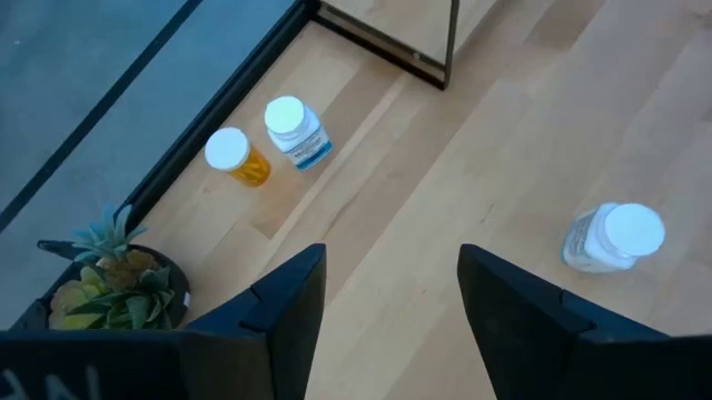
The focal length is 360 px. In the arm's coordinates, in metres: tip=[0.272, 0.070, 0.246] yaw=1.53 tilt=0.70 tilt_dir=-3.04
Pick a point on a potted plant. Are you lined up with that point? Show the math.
Potted plant: pixel (127, 292)
Spot straight below the gripper: (401, 310)
Error right in the image ~ -0.229 m
Error up in the image ~ 0.011 m
Image right, in the arm's axes = (cos(yaw), sin(yaw)) = (cos(1.53), sin(1.53)) = (0.041, 0.999)
Image up, in the arm's axes = (-sin(yaw), cos(yaw)) = (-0.999, 0.041)
Move = error right * image right + error up * image up = -0.229 * (0.041, 0.999) + 0.011 * (-0.999, 0.041) = (-0.020, -0.228) m
Goal = tip + move = (0.272, 0.070) + (-0.020, -0.228) = (0.252, -0.158) m
Length of the move = sqrt((-0.020)**2 + (-0.228)**2) = 0.229 m
Lined up (within 0.02 m)? 0.229 >= 0.02, so no
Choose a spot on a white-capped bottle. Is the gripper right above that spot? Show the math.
White-capped bottle: pixel (295, 129)
Spot straight below the gripper: (401, 310)
Error right in the image ~ -0.090 m
Error up in the image ~ 0.156 m
Image right, in the arm's axes = (cos(yaw), sin(yaw)) = (cos(1.53), sin(1.53)) = (0.041, 0.999)
Image up, in the arm's axes = (-sin(yaw), cos(yaw)) = (-0.999, 0.041)
Move = error right * image right + error up * image up = -0.090 * (0.041, 0.999) + 0.156 * (-0.999, 0.041) = (-0.160, -0.084) m
Goal = tip + move = (0.272, 0.070) + (-0.160, -0.084) = (0.112, -0.014) m
Length of the move = sqrt((-0.160)**2 + (-0.084)**2) = 0.181 m
Lined up (within 0.02 m)? 0.181 >= 0.02, so no
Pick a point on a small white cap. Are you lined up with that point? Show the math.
Small white cap: pixel (228, 143)
Spot straight below the gripper: (401, 310)
Error right in the image ~ -0.163 m
Error up in the image ~ 0.155 m
Image right, in the arm's axes = (cos(yaw), sin(yaw)) = (cos(1.53), sin(1.53)) = (0.041, 0.999)
Image up, in the arm's axes = (-sin(yaw), cos(yaw)) = (-0.999, 0.041)
Move = error right * image right + error up * image up = -0.163 * (0.041, 0.999) + 0.155 * (-0.999, 0.041) = (-0.162, -0.156) m
Goal = tip + move = (0.272, 0.070) + (-0.162, -0.156) = (0.110, -0.086) m
Length of the move = sqrt((-0.162)**2 + (-0.156)**2) = 0.225 m
Lined up (within 0.02 m)? 0.225 >= 0.02, so no
